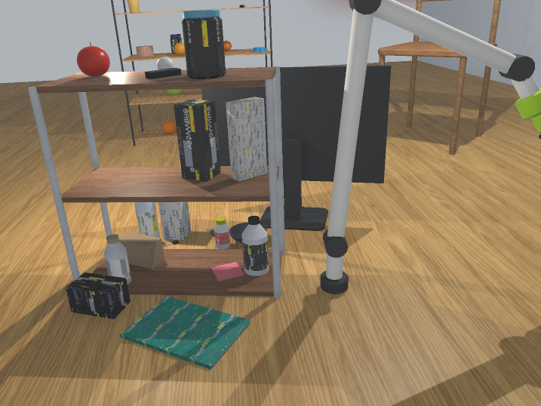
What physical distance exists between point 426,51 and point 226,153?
3.695 ft

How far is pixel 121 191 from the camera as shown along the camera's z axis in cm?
113.6

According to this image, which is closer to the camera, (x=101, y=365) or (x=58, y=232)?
(x=101, y=365)

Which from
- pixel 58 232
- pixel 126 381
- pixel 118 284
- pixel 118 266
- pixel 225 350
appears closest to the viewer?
pixel 126 381

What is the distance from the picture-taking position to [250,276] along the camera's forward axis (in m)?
1.241

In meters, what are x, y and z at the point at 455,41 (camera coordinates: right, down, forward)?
(0.389, -0.339, 1.002)

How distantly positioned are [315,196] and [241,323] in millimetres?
810

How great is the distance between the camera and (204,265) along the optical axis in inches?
51.37

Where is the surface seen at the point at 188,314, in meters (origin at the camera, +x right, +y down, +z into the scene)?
(-0.194, 0.262, 1.103)

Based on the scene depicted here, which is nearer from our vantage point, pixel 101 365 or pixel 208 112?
pixel 101 365

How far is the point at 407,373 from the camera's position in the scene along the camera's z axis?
3.000 feet

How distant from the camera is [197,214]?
1.663 metres

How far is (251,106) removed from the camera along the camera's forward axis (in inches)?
44.29

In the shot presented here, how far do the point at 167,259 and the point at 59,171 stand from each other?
44.45 inches

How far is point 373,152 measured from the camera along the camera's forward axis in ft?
4.768

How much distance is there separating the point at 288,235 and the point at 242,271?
0.266m

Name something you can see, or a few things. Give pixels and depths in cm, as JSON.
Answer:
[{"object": "box", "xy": [142, 250], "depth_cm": 128.1}, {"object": "jar", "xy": [204, 44], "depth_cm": 98.9}, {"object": "tile", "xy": [227, 271], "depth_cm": 126.3}, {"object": "bottle", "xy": [255, 248], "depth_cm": 121.1}]

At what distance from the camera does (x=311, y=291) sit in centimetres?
118.9
